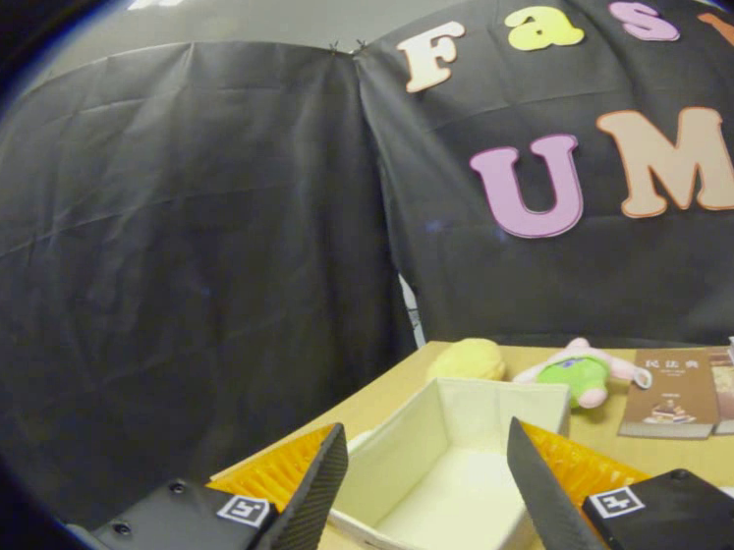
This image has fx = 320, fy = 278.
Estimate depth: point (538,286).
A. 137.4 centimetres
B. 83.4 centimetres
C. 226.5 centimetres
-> B
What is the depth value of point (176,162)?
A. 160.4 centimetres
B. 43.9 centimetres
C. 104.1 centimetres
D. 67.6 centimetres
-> D
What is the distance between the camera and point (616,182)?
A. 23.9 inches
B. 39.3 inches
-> A
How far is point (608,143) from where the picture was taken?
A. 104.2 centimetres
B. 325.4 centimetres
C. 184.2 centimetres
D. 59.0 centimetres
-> D
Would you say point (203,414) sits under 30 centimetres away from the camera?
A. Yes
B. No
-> B
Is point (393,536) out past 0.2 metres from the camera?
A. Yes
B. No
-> A
